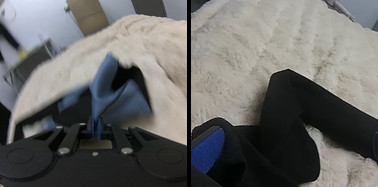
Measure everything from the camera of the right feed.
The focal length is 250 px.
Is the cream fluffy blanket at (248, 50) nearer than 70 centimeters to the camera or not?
Yes.
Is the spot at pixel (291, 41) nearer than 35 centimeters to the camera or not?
No.
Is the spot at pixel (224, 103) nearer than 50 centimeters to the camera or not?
Yes.
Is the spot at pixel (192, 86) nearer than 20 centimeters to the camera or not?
No.
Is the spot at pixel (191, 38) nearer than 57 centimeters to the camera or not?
Yes.
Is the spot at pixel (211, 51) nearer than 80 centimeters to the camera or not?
Yes.
